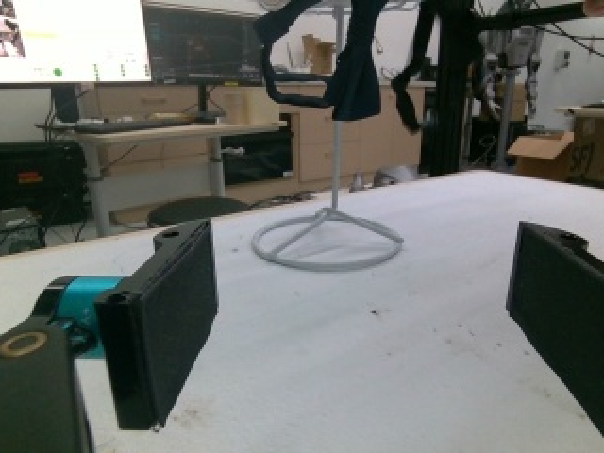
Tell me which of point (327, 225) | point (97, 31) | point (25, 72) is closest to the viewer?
point (327, 225)

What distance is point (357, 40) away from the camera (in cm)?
28.2

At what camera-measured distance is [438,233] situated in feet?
1.32

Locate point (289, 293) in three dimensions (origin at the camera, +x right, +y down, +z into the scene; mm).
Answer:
(-8, 47, 290)

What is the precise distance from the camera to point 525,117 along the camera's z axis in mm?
3471

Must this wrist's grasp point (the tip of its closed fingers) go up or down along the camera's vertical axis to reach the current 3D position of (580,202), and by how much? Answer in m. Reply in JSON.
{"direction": "up", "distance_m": 0.037}

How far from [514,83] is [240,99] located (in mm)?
2648

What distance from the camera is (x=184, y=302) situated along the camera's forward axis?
3.38 inches

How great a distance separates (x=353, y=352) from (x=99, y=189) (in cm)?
173.4

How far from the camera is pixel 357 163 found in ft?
11.11

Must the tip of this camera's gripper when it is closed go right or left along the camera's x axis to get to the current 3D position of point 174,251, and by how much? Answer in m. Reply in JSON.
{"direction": "left", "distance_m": 0.042}

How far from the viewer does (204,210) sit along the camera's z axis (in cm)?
128.8

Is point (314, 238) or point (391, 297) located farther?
point (314, 238)

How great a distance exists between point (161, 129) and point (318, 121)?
1816mm

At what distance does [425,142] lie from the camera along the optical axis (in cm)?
352.2

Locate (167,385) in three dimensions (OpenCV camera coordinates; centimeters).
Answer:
(-2.5, 2.9, 7.7)

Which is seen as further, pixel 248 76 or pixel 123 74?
pixel 248 76

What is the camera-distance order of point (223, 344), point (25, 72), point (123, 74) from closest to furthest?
1. point (223, 344)
2. point (25, 72)
3. point (123, 74)

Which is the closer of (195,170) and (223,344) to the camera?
(223,344)

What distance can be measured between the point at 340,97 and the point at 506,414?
0.22 metres

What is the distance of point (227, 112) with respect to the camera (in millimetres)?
1691

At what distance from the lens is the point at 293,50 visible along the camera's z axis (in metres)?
3.12

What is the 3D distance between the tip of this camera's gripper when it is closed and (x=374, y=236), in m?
0.29

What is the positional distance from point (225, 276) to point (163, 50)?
1.74 meters

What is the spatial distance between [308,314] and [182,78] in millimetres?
1821

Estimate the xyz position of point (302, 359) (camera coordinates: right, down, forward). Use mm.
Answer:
(1, 71, 218)

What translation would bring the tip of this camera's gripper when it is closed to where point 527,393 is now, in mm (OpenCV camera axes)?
(91, 71, 74)
